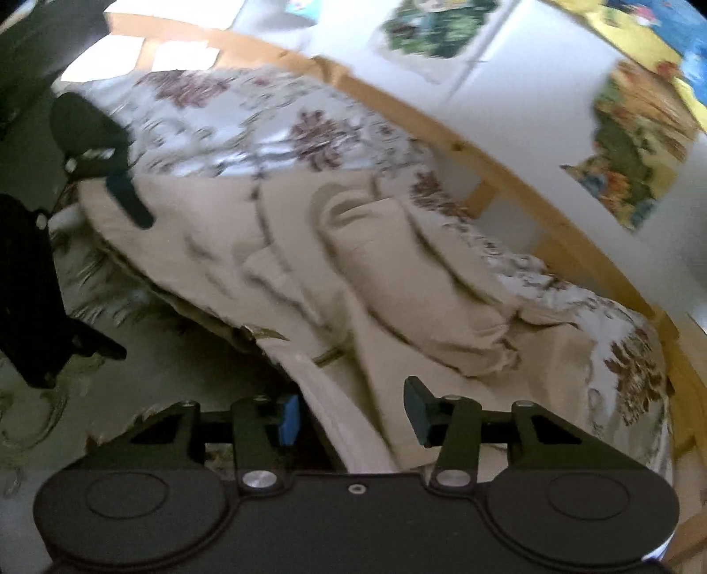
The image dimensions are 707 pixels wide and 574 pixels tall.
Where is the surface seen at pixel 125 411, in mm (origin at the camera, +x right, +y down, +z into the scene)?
(-149, 69, 164)

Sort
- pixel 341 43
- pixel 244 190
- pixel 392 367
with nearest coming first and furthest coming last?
pixel 392 367, pixel 244 190, pixel 341 43

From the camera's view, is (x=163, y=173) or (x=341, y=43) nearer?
(x=163, y=173)

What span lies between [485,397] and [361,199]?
31.3 cm

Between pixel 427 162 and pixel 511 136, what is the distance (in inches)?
8.63

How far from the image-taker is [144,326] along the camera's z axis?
211mm

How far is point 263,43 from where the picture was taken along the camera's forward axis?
0.564m

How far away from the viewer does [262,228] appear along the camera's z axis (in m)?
0.376

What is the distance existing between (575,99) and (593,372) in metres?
0.614

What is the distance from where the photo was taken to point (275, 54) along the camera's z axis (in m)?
0.611

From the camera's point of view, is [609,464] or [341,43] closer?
[609,464]

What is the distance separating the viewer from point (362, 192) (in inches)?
21.11

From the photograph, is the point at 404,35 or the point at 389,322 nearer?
the point at 389,322

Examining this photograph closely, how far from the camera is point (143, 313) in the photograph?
217 mm

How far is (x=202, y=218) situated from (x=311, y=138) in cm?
31.8

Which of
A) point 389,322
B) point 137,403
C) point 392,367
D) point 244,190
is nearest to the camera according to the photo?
point 137,403

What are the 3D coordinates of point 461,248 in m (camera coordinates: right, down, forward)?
(0.150, -0.081, 0.463)

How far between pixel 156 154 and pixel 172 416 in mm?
420

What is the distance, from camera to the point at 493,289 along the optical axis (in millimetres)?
411

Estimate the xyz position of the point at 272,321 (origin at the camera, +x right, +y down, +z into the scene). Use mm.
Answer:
(-75, 16, 282)

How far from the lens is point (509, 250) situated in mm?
647

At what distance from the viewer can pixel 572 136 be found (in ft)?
1.874

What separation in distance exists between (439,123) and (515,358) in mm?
581
